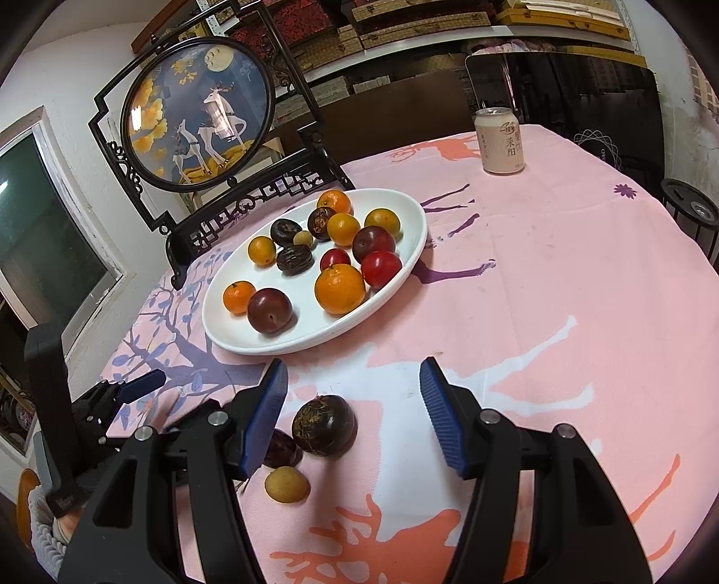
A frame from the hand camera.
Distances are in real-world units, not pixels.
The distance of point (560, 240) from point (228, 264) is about 37.9 centimetres.
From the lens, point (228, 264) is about 33.6 centimetres away.
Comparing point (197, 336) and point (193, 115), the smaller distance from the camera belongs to point (197, 336).
